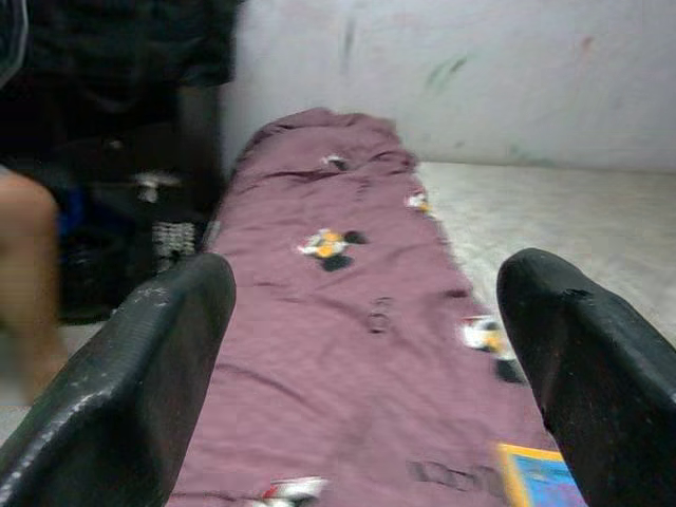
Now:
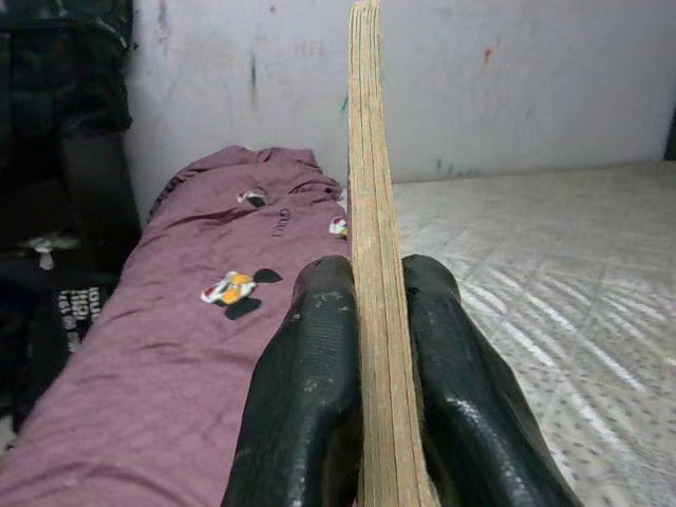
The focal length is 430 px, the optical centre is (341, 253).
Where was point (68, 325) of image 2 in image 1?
[164, 253]
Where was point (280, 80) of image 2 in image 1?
[373, 48]
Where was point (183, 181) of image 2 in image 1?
[270, 135]
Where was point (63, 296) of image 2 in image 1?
[161, 227]
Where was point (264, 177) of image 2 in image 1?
[347, 142]
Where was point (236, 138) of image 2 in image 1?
[323, 100]
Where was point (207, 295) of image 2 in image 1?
[303, 246]
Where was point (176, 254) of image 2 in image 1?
[272, 205]
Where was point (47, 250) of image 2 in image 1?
[153, 185]
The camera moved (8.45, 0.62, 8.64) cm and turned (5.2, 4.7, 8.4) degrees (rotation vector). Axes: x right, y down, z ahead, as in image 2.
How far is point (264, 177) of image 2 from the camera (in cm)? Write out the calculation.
Match in image 1: (347, 142)
Lens distortion: small
Corrected for the turn = (347, 142) rotated by (-5.2, -4.7, -8.4) degrees = (299, 185)
Shift in x = 299 - 264 = 35 px
Pixels from centre = 299 - 341 = -42 px
Depth = (focal length * move right - pixels from centre * move ahead) / shift = (430 * 8.45 - (-42) * 8.64) / 35 = (3633.5 - (-362.88)) / 35 = 3996.38 / 35 = 114.2 cm
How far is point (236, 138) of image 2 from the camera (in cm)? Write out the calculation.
Match in image 1: (323, 100)
Lens distortion: small
Corrected for the turn = (323, 100) rotated by (-5.2, -4.7, -8.4) degrees = (270, 148)
Shift in x = 270 - 236 = 34 px
Pixels from centre = 270 - 341 = -71 px
Depth = (focal length * move right - pixels from centre * move ahead) / shift = (430 * 8.45 - (-71) * 8.64) / 34 = (3633.5 - (-613.44)) / 34 = 4246.94 / 34 = 124.9 cm
